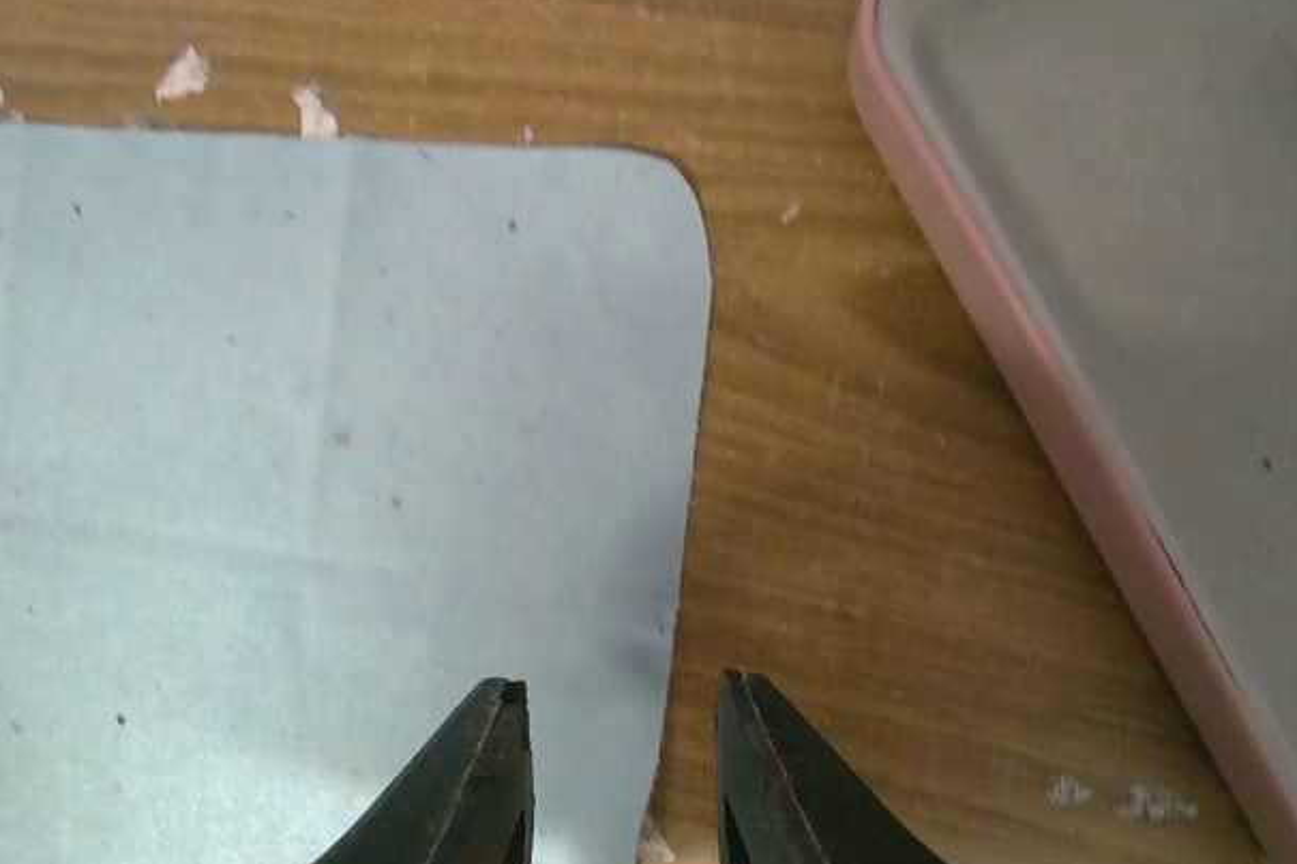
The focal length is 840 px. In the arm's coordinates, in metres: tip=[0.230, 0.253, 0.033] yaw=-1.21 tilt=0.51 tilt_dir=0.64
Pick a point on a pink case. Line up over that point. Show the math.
Pink case: at (1141, 534)
Where the gripper would land: (647, 674)
Error right in the picture ~ 0.059 m
Error up in the picture ~ 0.020 m
Picture right, in the arm's axes = (cos(yaw), sin(yaw)) = (cos(-1.21), sin(-1.21)) = (0.353, -0.936)
Picture up, in the arm's axes = (-sin(yaw), cos(yaw)) = (0.936, 0.353)
Move = error right * picture right + error up * picture up = 0.059 * (0.353, -0.936) + 0.020 * (0.936, 0.353) = (0.040, -0.048) m
Target = tip + move = (0.230, 0.253) + (0.040, -0.048) = (0.270, 0.205) m
Distance to move = sqrt(0.040**2 + (-0.048)**2) = 0.062 m
Lined up to begin with (within 0.02 m)? 0.062 >= 0.02, so no
